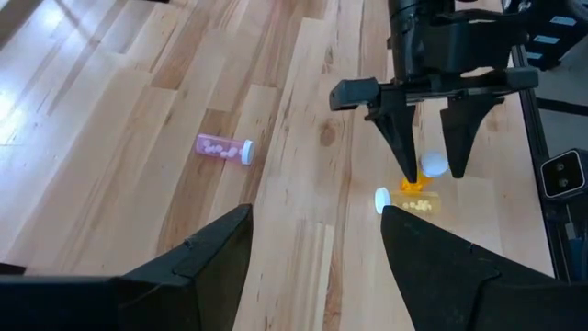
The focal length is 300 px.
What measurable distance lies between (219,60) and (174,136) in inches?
5.08

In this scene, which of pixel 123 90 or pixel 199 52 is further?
pixel 199 52

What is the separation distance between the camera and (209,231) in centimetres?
8.0

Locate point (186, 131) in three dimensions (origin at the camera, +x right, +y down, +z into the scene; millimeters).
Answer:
(-132, -45, 356)

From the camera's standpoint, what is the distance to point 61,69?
15.23 inches

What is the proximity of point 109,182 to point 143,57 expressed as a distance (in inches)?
7.24

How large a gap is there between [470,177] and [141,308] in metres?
0.381

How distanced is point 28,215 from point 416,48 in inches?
16.23

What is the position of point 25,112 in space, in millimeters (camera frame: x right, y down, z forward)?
(-328, -67, 356)

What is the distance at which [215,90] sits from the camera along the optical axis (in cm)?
38.4

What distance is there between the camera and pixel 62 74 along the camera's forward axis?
0.384 m

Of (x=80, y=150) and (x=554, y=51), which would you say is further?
(x=554, y=51)

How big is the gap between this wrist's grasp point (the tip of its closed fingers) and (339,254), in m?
0.209

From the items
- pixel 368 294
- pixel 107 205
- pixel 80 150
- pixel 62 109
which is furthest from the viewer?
pixel 62 109

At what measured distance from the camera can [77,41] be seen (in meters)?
0.409

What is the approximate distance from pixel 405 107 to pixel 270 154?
158mm

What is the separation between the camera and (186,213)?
31.5cm

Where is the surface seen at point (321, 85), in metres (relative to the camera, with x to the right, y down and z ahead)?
(0.033, -0.109, 0.395)

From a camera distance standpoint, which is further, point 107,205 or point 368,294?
point 107,205

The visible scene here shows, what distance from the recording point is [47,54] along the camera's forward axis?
39.6 cm

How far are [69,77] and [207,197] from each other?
10.01 inches

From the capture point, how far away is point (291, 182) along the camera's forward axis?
0.335 meters

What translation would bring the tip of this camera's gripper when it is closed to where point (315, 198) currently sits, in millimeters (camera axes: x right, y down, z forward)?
(11, 14, 219)

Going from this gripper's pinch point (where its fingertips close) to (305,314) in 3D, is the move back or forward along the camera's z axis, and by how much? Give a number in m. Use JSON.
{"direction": "forward", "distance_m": 0.170}

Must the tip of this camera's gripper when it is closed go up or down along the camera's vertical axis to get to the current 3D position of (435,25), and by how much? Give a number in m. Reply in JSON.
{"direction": "up", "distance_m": 0.138}

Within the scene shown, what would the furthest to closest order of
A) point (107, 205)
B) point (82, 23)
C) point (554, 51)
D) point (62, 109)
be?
point (554, 51) → point (82, 23) → point (62, 109) → point (107, 205)

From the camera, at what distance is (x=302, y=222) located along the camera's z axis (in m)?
0.316
